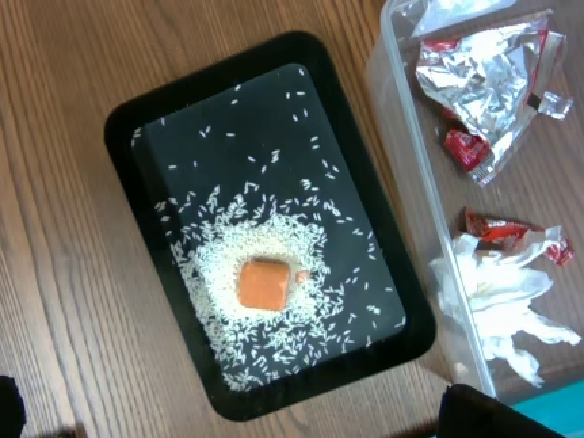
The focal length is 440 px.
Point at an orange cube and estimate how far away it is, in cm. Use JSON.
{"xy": [264, 277], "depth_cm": 35.6}
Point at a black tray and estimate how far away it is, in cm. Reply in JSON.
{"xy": [294, 49], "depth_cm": 36.7}
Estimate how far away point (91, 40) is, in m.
0.387
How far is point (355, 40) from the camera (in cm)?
37.0
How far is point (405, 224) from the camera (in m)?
0.371
